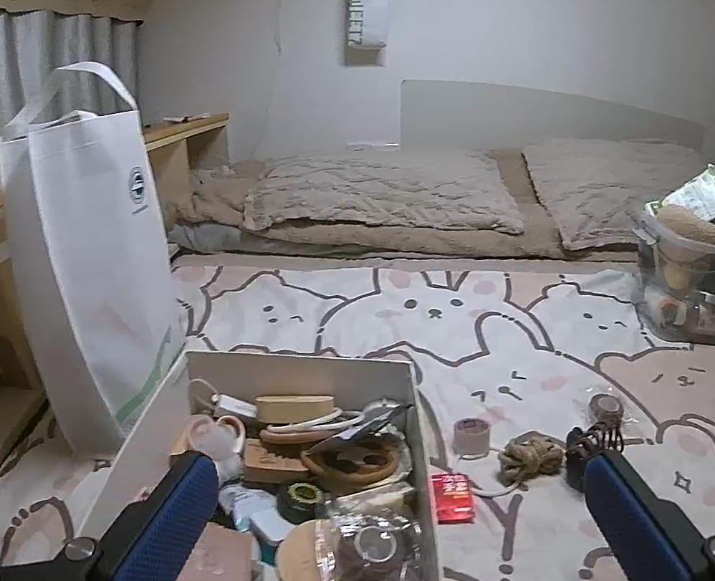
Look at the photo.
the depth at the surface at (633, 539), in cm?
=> about 7.0 cm
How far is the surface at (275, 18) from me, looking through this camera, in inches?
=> about 46.8 in
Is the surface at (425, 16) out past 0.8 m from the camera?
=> yes
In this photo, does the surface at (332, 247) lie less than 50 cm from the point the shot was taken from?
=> no
